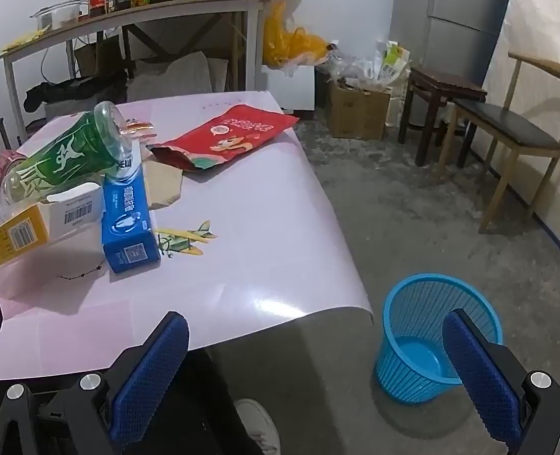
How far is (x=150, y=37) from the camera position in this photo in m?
1.65

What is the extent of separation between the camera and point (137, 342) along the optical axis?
0.674 feet

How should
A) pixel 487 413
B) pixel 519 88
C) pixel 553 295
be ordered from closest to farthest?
pixel 487 413 < pixel 553 295 < pixel 519 88

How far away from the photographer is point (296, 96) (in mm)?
1755

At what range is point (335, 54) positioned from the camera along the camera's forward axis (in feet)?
5.96

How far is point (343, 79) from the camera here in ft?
5.06

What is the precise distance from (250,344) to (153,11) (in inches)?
40.86

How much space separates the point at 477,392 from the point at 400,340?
27.32 inches

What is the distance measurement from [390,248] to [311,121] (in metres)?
1.09

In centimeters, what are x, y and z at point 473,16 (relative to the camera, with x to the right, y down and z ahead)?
(111.0, -129.2, 127.9)

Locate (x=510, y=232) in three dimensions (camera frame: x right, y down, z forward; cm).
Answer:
(96.7, 1.7, 105.3)

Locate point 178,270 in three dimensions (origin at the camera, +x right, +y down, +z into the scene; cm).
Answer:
(-8.8, 3.7, 25.6)

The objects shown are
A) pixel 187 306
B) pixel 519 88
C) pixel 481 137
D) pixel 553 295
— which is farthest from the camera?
pixel 481 137

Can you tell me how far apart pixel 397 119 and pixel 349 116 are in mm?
314

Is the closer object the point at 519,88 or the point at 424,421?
the point at 424,421

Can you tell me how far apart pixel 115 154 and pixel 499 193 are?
1155 mm

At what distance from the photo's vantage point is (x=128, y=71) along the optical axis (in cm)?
141.5

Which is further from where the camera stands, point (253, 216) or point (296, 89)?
point (296, 89)

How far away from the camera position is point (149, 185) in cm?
34.9

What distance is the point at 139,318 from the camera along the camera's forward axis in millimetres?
220

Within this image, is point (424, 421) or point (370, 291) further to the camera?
point (370, 291)

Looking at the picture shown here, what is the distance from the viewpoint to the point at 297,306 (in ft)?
0.75

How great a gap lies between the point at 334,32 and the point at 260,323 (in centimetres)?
233.7
